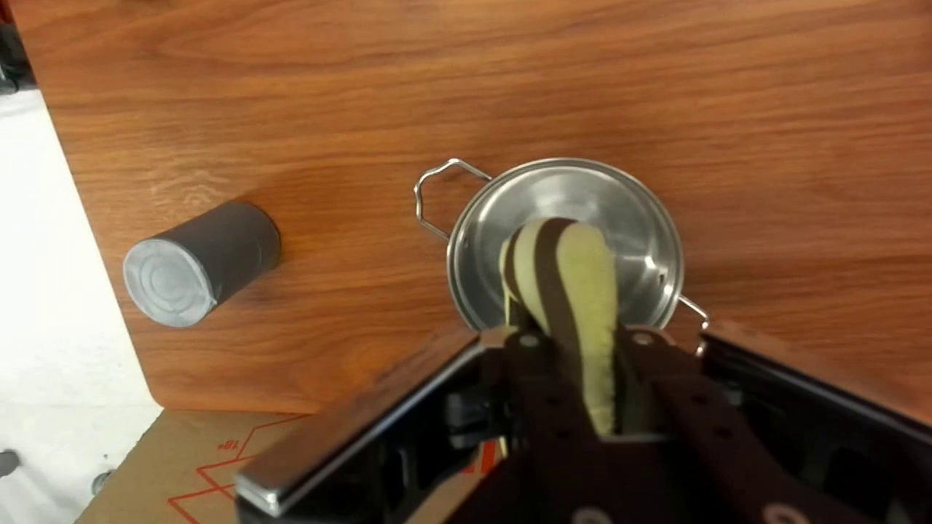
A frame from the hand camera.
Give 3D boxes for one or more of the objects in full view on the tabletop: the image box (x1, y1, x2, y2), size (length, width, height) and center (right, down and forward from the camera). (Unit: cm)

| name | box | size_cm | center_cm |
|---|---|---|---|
| dark gray can | [123, 201, 280, 328] | [4.1, 4.0, 6.5] | [-12.4, -0.3, 26.4] |

